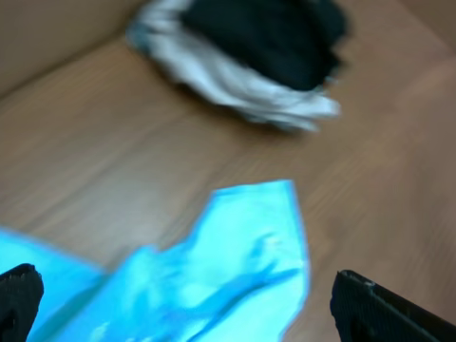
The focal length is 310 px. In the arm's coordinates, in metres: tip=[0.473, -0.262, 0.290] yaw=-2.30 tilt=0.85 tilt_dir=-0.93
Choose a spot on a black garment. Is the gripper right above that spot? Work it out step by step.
Black garment: at (277, 34)
Spot straight below the gripper: (132, 287)
Error right in the image ≈ 0.142 m
Error up in the image ≈ 0.277 m
Image right, in the arm's axes = (cos(yaw), sin(yaw)) = (cos(-2.30), sin(-2.30)) = (-0.666, -0.746)
Image up, in the arm's axes = (-sin(yaw), cos(yaw)) = (0.746, -0.666)
Move = error right × image right + error up × image up = 0.142 × (-0.666, -0.746) + 0.277 × (0.746, -0.666) = (0.112, -0.290) m
New position = tip + move = (0.473, -0.262) + (0.112, -0.290) = (0.585, -0.552) m
Length of the move = √(0.112² + (-0.290)²) = 0.311 m
Lined up (within 0.02 m)? 0.311 ≥ 0.02, so no
